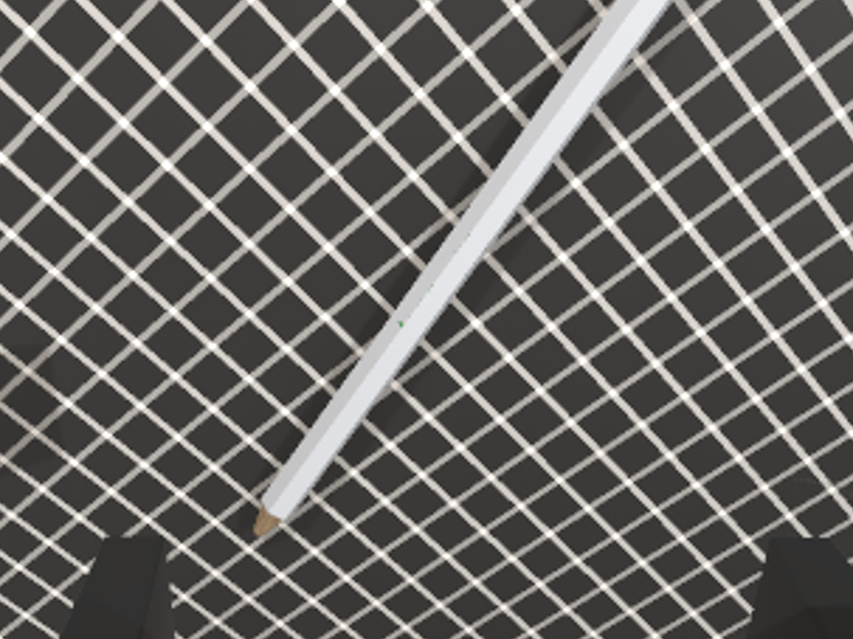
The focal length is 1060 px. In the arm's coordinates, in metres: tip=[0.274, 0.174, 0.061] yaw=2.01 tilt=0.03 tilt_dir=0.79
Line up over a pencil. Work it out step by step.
Pencil: pixel (519, 170)
Spot straight below the gripper: (400, 200)
Offset right in the picture ≈ 0.019 m
Offset up in the picture ≈ 0.008 m
Picture right, in the arm's axes = (cos(yaw), sin(yaw)) = (cos(2.01), sin(2.01)) = (-0.425, 0.905)
Picture up, in the arm's axes = (-sin(yaw), cos(yaw)) = (-0.905, -0.425)
Move = offset right × picture right + offset up × picture up = 0.019 × (-0.425, 0.905) + 0.008 × (-0.905, -0.425) = (-0.015, 0.014) m
New position = tip + move = (0.274, 0.174) + (-0.015, 0.014) = (0.259, 0.188) m
Distance to move = √((-0.015)² + 0.014²) = 0.021 m
Lined up to begin with (within 0.02 m)? 0.021 ≥ 0.02, so no
